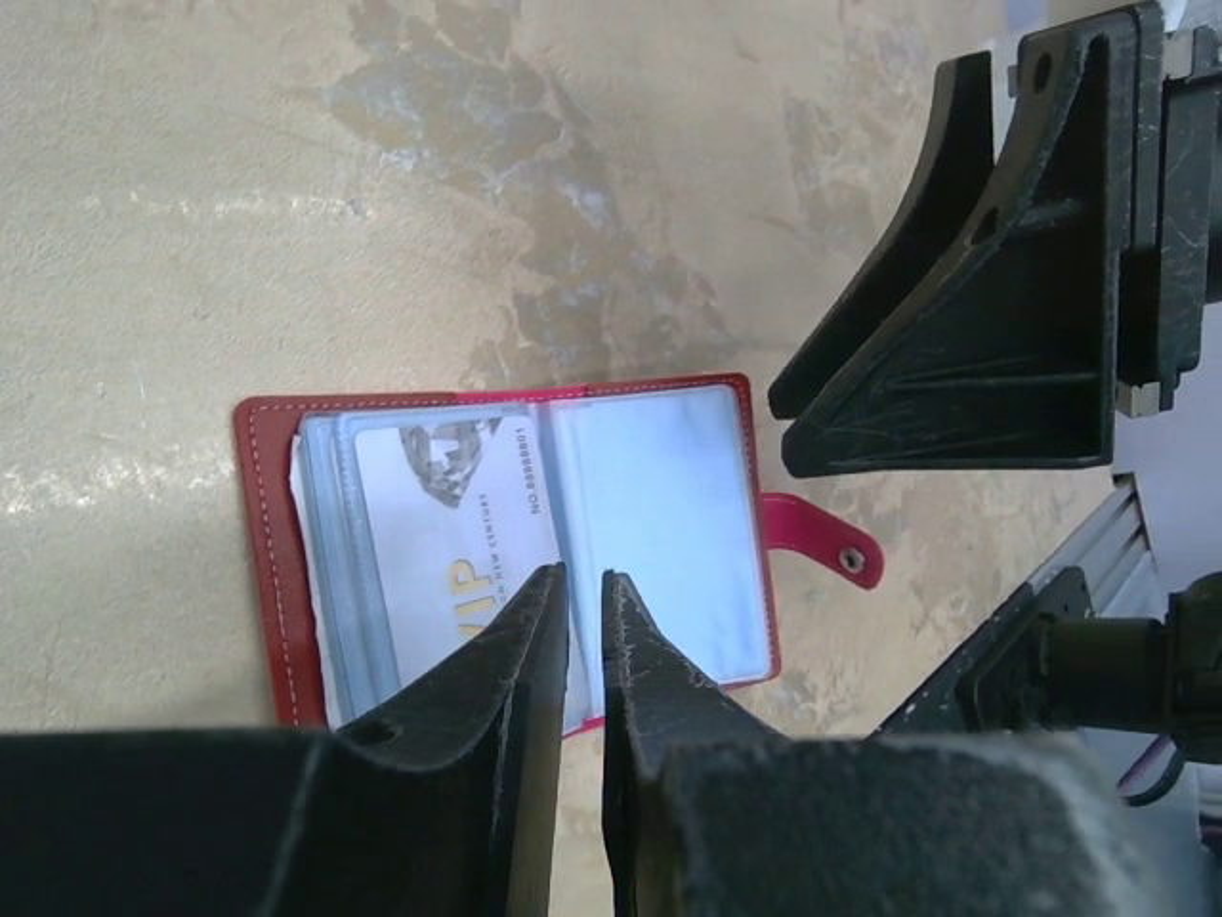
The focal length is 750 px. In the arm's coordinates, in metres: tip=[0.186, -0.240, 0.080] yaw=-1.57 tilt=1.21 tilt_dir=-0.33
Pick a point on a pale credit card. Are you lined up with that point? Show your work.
Pale credit card: pixel (449, 507)
Going straight down, the gripper lands at: (450, 600)
Gap right in the image ≈ -0.002 m
Gap up in the image ≈ 0.023 m
Image right, in the arm's axes = (cos(yaw), sin(yaw)) = (cos(-1.57), sin(-1.57)) = (0.001, -1.000)
Image up, in the arm's axes = (-sin(yaw), cos(yaw)) = (1.000, 0.001)
Move = gap right × image right + gap up × image up = -0.002 × (0.001, -1.000) + 0.023 × (1.000, 0.001) = (0.023, 0.002) m
New position = tip + move = (0.186, -0.240) + (0.023, 0.002) = (0.209, -0.238) m
Distance to move = √(0.023² + 0.002²) = 0.023 m
Lined up (within 0.02 m)? 0.023 ≥ 0.02, so no
